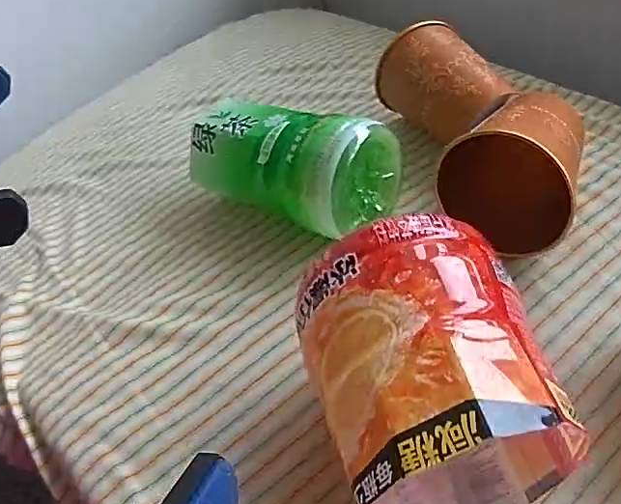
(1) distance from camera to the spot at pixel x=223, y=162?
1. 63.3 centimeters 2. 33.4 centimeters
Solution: 2
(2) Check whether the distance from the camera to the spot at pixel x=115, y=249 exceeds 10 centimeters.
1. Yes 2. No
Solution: 1
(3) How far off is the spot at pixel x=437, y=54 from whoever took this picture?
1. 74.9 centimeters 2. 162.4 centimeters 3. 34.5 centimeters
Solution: 3
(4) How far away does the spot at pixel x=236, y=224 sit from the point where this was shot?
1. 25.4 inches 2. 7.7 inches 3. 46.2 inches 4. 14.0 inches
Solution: 4
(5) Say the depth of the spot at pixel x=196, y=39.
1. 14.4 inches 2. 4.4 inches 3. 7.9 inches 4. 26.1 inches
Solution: 4
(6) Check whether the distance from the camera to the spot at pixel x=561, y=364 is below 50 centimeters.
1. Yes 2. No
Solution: 1
